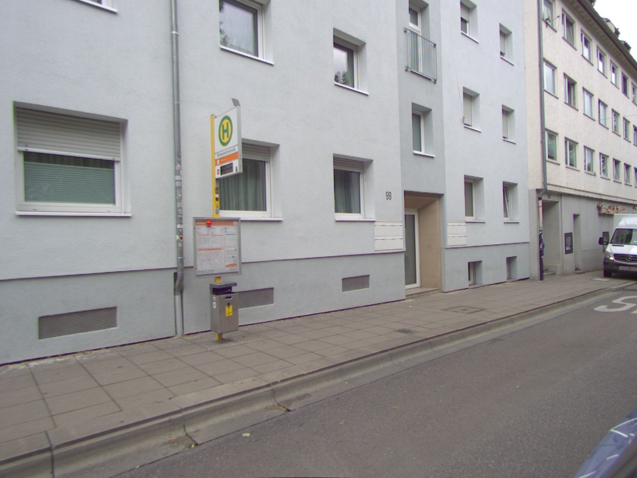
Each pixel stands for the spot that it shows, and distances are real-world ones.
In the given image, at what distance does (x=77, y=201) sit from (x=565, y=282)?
14920 mm

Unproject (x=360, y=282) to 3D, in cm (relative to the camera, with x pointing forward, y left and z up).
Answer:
(931, -99, -98)

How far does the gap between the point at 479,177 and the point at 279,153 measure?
27.8 feet

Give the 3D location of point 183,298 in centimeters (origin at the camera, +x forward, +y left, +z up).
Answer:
(638, 220, -93)

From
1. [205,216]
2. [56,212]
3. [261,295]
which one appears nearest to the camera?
[56,212]

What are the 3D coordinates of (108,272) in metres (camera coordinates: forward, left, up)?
(5.59, 3.02, -0.46)

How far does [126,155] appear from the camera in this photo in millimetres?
5900

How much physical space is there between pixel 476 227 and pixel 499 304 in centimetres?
387

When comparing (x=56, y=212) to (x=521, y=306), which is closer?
(x=56, y=212)

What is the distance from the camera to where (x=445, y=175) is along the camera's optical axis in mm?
11653

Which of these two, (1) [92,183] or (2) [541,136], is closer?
(1) [92,183]

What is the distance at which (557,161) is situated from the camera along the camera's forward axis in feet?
55.1

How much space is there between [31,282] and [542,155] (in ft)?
54.7

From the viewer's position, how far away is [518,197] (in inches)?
603

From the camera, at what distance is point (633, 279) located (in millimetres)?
15831

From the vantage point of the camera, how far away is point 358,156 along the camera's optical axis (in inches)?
365

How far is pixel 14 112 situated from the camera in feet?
16.5

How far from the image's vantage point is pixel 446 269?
11.7 metres

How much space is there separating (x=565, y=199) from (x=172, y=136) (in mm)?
17432

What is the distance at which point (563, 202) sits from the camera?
17510 millimetres

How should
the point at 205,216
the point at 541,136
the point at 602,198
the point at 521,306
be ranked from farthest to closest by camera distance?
the point at 602,198
the point at 541,136
the point at 521,306
the point at 205,216

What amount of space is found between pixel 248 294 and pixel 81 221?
9.82ft

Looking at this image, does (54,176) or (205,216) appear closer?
(54,176)
